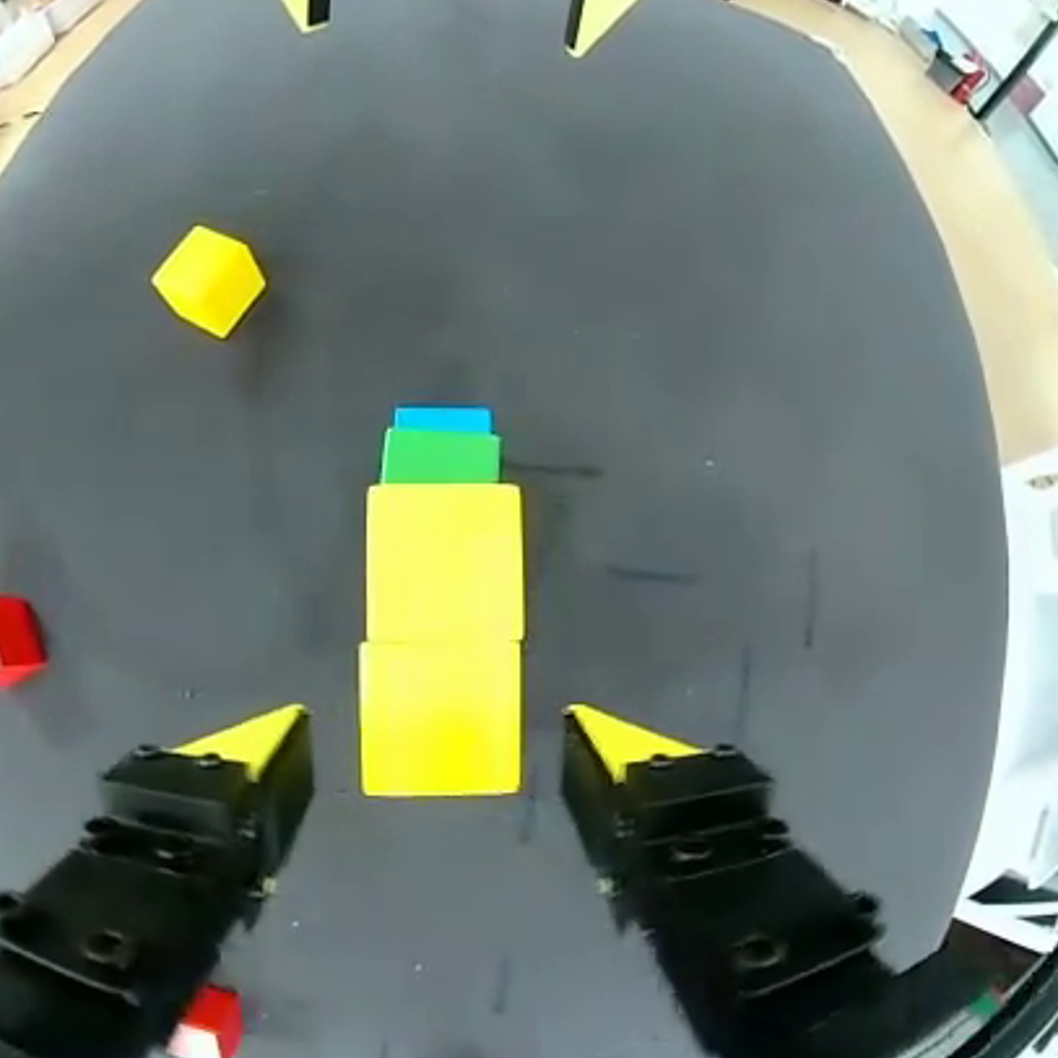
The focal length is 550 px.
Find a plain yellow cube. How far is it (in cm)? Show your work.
Pixel: (435, 703)
Edge pixels: (362, 720), (521, 720)
Apparent size = 521 - 362 = 159 px
Actual size ≈ 3.0 cm
Distance from the camera = focal length · actual size / apparent size = 550 · 3.0 / 159 = 10.4 cm
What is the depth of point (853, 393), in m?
0.211
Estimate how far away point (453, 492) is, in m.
0.104
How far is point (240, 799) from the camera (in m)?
0.069
